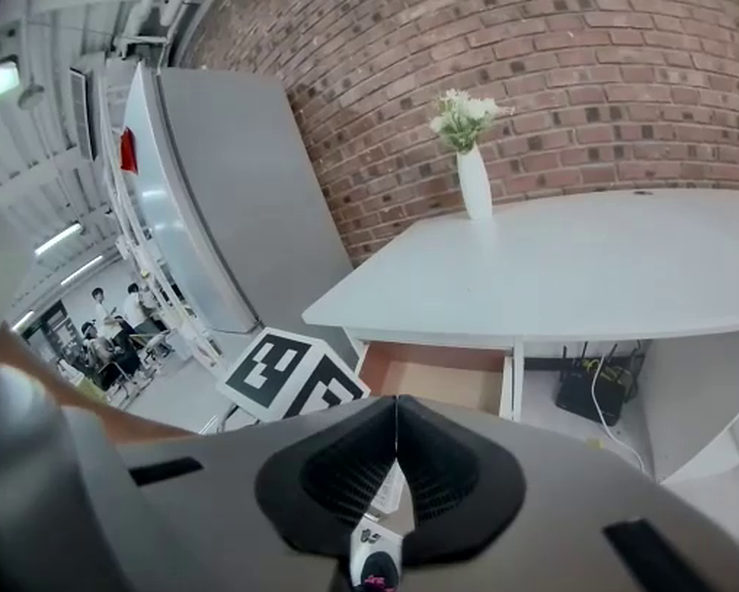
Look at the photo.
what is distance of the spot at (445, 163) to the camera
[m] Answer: 0.623 metres.
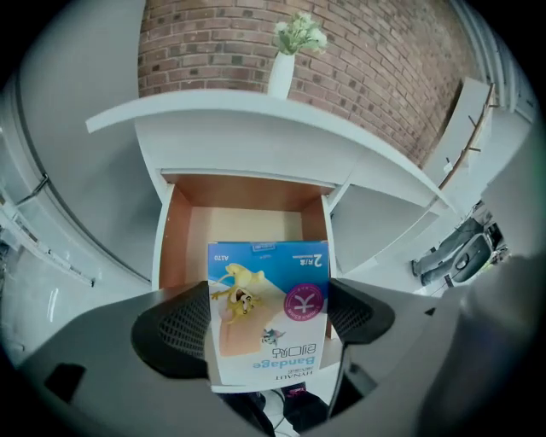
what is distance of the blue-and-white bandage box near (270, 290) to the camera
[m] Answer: 0.074 metres.
